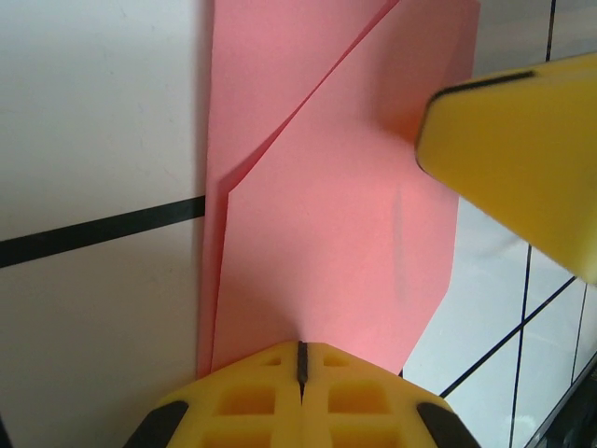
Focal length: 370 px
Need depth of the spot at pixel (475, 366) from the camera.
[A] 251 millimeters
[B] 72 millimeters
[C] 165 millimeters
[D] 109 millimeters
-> [C]
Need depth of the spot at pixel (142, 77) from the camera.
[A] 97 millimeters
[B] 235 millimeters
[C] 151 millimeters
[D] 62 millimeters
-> [D]
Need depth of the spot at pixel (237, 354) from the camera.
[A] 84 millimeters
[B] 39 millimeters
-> [A]
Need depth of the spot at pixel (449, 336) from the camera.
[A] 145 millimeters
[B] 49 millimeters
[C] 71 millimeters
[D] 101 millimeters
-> [A]
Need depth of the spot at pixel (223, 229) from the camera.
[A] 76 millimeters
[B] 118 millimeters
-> [A]
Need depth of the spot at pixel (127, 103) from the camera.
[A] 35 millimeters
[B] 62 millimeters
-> [B]
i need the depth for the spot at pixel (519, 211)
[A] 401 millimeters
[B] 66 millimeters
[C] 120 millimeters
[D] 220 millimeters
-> [B]
